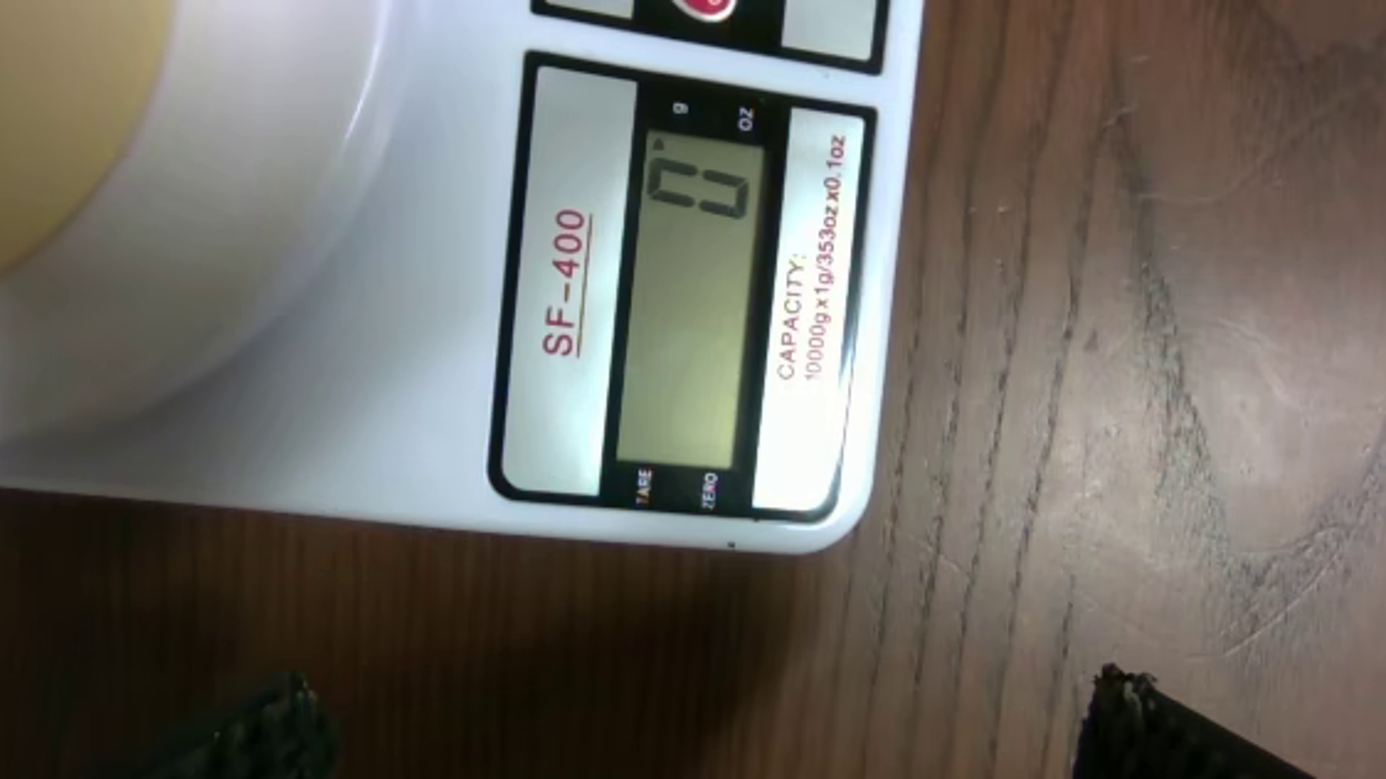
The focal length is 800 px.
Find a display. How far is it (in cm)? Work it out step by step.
Position in the image: (699, 213)
Edges: (674, 463), (707, 139)
Span in pixels = sqrt((707 - 674)**2 + (463 - 139)**2) = 326 px
True span ~ 5.2 cm
Distance = focal length * true span / span in pixels = 800 * 5.2 / 326 = 12.8 cm
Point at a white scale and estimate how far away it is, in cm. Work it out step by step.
Position in the image: (573, 284)
Edges: (71, 224), (890, 279)
Span in pixels = sqrt((890 - 71)**2 + (279 - 224)**2) = 821 px
True span ~ 11.7 cm
Distance = focal length * true span / span in pixels = 800 * 11.7 / 821 = 11.4 cm
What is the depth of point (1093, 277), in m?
0.15
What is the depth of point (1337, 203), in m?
0.15
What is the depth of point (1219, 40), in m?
0.15
